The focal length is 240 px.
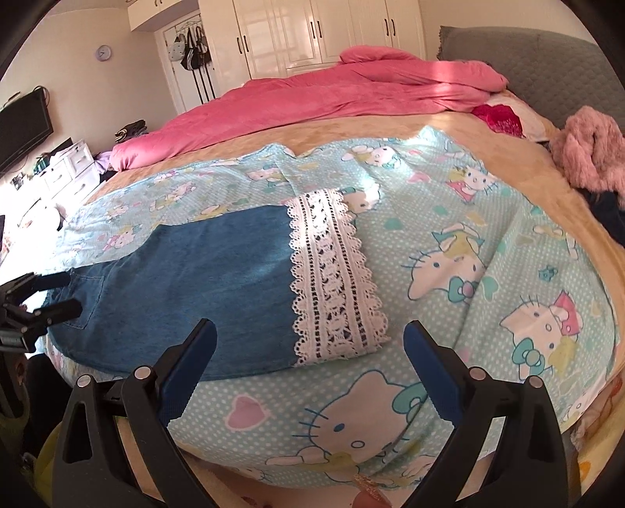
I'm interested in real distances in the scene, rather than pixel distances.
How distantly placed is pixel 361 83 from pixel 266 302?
0.903m

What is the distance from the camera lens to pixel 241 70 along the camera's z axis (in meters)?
1.981

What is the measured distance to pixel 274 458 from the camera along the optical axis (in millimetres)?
123

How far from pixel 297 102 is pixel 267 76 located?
2.055 m

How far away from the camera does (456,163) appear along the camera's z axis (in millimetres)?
350

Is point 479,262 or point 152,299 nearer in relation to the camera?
point 479,262

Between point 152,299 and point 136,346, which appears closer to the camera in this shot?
point 136,346

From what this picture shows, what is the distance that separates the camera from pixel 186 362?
73mm

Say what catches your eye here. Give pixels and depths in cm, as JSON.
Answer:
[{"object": "pants", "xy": [203, 288], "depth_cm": 23.3}, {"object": "cartoon-print sheet", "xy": [488, 273], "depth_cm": 17.8}, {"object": "pink duvet", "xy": [332, 97], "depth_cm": 69.1}]

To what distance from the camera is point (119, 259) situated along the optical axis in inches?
12.10

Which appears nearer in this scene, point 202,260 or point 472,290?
point 472,290

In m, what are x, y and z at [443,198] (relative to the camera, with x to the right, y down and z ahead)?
(0.184, -0.081, 0.286)

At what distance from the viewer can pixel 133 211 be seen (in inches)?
17.96

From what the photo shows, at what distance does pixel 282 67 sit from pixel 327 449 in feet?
9.504

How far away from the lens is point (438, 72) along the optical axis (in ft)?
2.107

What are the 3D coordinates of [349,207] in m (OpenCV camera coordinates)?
(0.050, -0.063, 0.296)

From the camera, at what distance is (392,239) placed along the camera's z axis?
0.240m

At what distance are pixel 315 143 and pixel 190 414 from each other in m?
0.554
